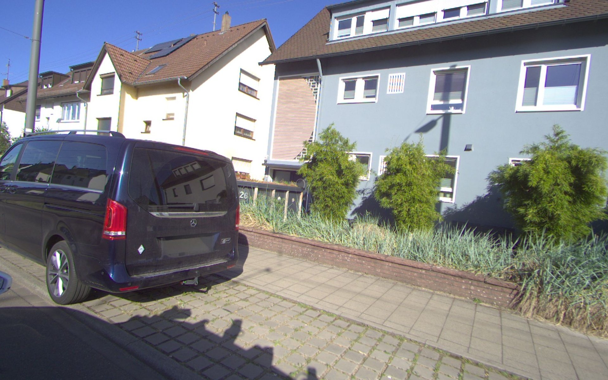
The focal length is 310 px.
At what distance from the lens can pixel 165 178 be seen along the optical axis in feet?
10.8

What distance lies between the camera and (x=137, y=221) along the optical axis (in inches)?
123

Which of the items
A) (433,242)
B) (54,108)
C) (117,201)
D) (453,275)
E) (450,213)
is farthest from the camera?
(54,108)

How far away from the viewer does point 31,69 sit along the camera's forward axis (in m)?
12.4

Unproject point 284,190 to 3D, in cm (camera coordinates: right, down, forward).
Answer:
(-67, -24, 989)

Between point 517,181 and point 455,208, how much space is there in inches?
103

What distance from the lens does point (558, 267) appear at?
4.42 m

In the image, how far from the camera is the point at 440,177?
29.5 feet

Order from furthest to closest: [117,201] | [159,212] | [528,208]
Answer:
[528,208]
[159,212]
[117,201]

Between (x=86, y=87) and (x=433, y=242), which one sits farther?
(x=86, y=87)

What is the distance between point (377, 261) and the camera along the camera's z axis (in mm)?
5507

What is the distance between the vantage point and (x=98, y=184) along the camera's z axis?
3.04 m

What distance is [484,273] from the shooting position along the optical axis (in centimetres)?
501

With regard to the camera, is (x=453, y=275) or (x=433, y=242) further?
(x=433, y=242)

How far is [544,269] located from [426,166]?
199 inches

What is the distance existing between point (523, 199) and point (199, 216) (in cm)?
784

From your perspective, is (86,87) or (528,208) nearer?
(528,208)

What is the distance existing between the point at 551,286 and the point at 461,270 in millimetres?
1235

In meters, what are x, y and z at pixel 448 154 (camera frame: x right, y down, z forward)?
(4.78, -1.44, 10.46)

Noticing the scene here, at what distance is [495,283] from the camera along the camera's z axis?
4590mm

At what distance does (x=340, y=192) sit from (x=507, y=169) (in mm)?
4519

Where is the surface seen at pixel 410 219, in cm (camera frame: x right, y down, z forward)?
(301, 59, 895)

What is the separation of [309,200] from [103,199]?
10348 mm
